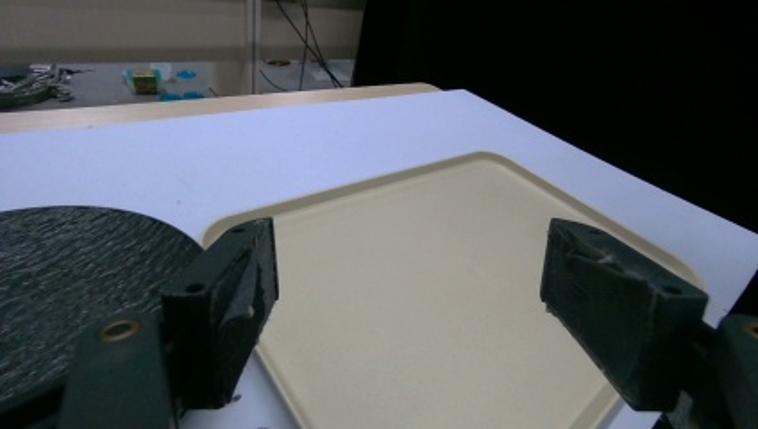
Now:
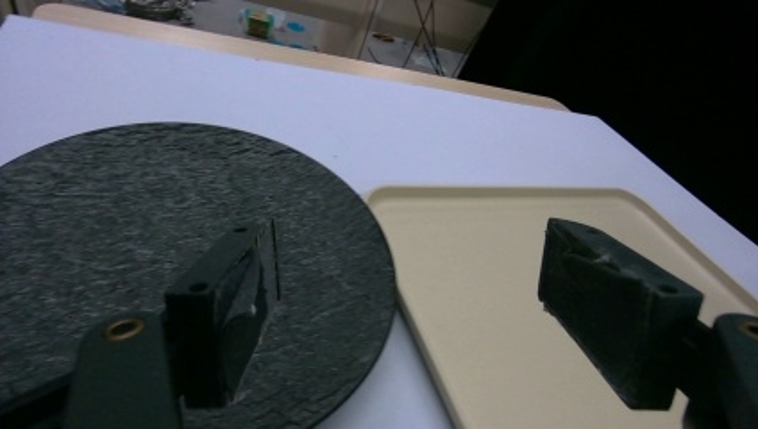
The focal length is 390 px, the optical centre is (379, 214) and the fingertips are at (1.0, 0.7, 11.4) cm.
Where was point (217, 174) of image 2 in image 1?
[28, 257]
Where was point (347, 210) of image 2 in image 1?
[177, 252]
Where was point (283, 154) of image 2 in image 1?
[104, 217]
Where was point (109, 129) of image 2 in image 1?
out of view
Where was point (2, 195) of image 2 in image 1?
out of view
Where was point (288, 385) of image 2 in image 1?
out of view
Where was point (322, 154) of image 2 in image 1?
[163, 203]
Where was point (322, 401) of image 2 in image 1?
out of view
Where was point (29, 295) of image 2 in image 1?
out of view
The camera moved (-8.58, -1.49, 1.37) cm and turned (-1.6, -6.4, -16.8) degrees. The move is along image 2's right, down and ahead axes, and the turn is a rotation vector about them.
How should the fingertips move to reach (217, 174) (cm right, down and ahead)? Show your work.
Match in image 1: (28, 257)
Lens distortion: small
With the camera's turn undone = (28, 257) rotated by (1.6, 6.4, 16.8) degrees = (103, 155)
Disparity in x = 103 - 217 = -114 px
Pixels from centre = 103 - 379 = -276 px
Depth = (focal length * move right - pixels from centre * move ahead) / disparity = (390 * (-8.58) - (-276) * 1.37) / (-114) = (-3346.2 - (-378.12)) / (-114) = -2968.08 / (-114) = 26.0 cm
Right of the camera = (x - centre x) * depth / focal length = (217 - 379) * 26.0 / 390 = -10.8 cm
Down from the camera = (y - centre y) * depth / focal length = (174 - 214) * 26.0 / 390 = -2.7 cm
Offset = (right, down, depth) - fingertips = (-10.8, -2.7, 26.0) - (1.0, 0.7, 11.4) = (-11.8, -3.4, 14.6) cm
Between the fingers? no
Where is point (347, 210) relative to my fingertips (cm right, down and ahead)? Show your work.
Match in image 1: (177, 252)
Lens distortion: small
With the camera's turn undone = (177, 252) rotated by (1.6, 6.4, 16.8) degrees = (228, 189)
Disparity in x = 228 - 347 = -119 px
Pixels from centre = 228 - 379 = -151 px
Depth = (focal length * move right - pixels from centre * move ahead) / disparity = (390 * (-8.58) - (-151) * 1.37) / (-119) = (-3346.2 - (-206.87)) / (-119) = -3139.33 / (-119) = 26.4 cm
Right of the camera = (x - centre x) * depth / focal length = (347 - 379) * 26.4 / 390 = -2.2 cm
Down from the camera = (y - centre y) * depth / focal length = (210 - 214) * 26.4 / 390 = -0.3 cm
Offset = (right, down, depth) - fingertips = (-2.2, -0.3, 26.4) - (1.0, 0.7, 11.4) = (-3.2, -1.0, 15.0) cm
Between the fingers? no
